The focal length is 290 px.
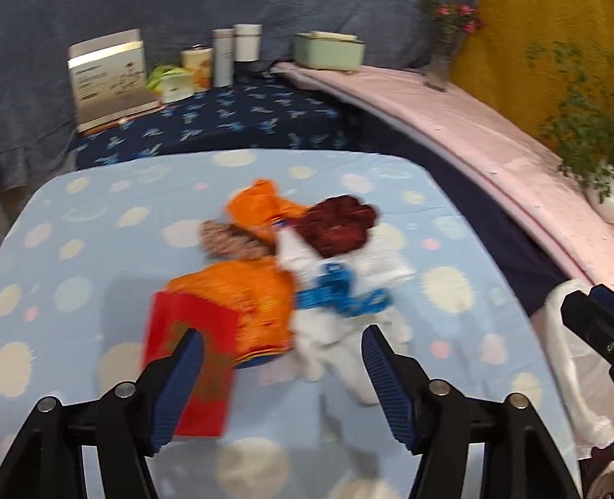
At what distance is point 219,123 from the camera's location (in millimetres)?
572

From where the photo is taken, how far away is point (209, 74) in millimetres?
712

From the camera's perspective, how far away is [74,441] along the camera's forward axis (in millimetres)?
50

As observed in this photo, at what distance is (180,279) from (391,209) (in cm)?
27.1

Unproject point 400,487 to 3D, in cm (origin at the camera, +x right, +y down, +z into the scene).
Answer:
(7.2, 16.8, 15.1)

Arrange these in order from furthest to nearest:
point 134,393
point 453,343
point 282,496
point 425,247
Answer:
point 425,247
point 453,343
point 282,496
point 134,393

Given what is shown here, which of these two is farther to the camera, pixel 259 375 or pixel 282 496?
pixel 259 375

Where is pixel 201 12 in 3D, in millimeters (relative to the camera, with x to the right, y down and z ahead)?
(-281, -681, 593)

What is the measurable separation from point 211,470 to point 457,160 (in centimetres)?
56.8

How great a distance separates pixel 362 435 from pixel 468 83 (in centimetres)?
129.6

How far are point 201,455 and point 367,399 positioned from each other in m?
0.127

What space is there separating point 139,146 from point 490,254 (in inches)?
32.16

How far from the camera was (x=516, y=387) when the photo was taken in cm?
21.0

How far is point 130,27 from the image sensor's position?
516 mm

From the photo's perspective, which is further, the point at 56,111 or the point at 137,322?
the point at 56,111

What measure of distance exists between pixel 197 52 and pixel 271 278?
73.5 cm

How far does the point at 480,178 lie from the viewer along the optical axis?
0.449 metres

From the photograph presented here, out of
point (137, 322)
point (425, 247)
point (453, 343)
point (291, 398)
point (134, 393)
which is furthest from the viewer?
point (425, 247)

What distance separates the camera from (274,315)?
0.226 m

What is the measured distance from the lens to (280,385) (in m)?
0.199

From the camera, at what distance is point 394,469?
0.161 meters

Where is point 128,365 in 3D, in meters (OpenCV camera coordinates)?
(-0.139, 0.092, 0.187)

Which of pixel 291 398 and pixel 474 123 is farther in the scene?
pixel 474 123
